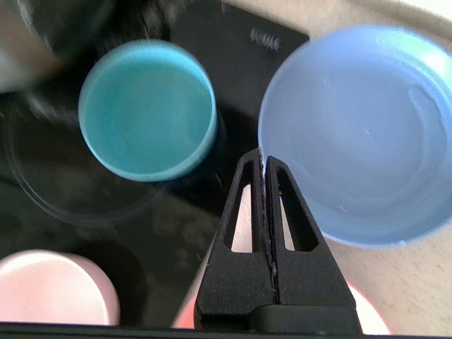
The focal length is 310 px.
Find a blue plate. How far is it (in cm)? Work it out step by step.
Location: (373, 119)
Opposite edges: (311, 42), (446, 221)
Size in the image = sqrt((446 - 311)^2 + (221 - 42)^2) = 224 px
True size ≈ 19.6 cm
Distance = focal length * true size / size in the image = 310 * 19.6 / 224 = 27.1 cm
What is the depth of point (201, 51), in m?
0.316
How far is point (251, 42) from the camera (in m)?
0.313
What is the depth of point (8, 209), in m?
0.312
